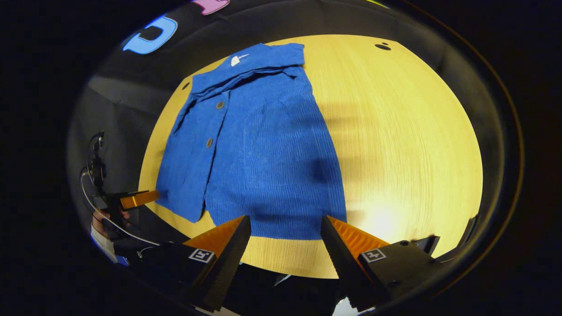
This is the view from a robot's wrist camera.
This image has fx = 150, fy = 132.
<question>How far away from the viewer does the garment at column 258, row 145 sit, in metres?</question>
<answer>0.233 m</answer>
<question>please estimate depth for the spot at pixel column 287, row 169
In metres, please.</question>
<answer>0.203 m</answer>
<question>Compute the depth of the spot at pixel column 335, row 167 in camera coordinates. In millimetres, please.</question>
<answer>183 mm</answer>
